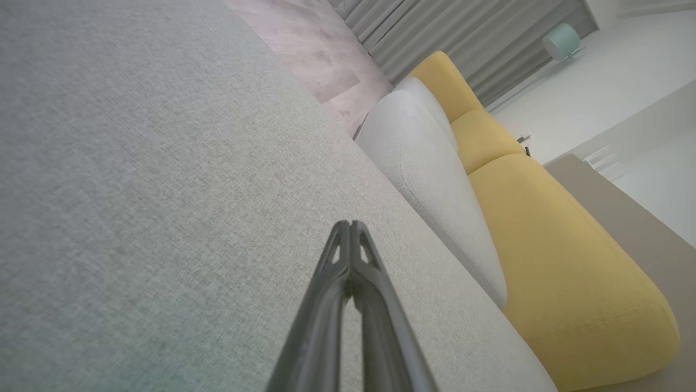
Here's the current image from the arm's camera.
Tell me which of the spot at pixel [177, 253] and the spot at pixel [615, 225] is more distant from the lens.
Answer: The spot at pixel [615, 225].
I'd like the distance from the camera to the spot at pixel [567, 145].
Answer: Approx. 66.2 inches.
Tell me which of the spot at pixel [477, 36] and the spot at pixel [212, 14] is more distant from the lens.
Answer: The spot at pixel [477, 36].
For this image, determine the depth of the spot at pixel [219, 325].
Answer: Approx. 4.9 inches.
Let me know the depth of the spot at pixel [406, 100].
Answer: Approx. 48.4 inches.
